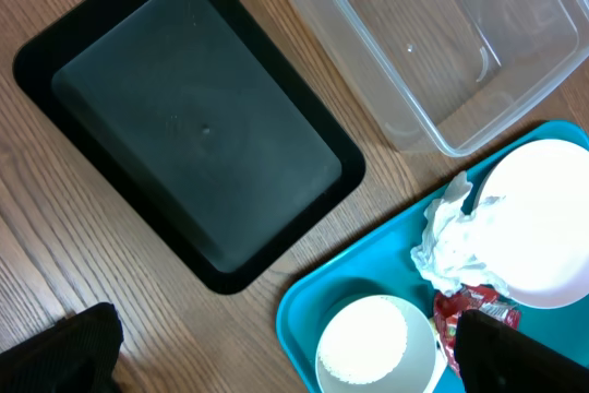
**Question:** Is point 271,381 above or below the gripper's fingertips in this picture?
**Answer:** In the picture, point 271,381 is below the gripper's fingertips.

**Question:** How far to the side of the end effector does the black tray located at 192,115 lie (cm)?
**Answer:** From here, 9.4cm to the left.

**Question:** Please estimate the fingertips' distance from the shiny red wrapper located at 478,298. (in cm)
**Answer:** approx 34.3cm

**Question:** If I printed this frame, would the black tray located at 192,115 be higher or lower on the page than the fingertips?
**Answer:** The black tray located at 192,115 is higher in the frame.

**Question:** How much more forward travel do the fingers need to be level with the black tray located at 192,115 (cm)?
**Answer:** Close to 27.1cm.

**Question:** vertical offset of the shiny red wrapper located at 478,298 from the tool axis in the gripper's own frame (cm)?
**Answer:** Go 18.3cm down.

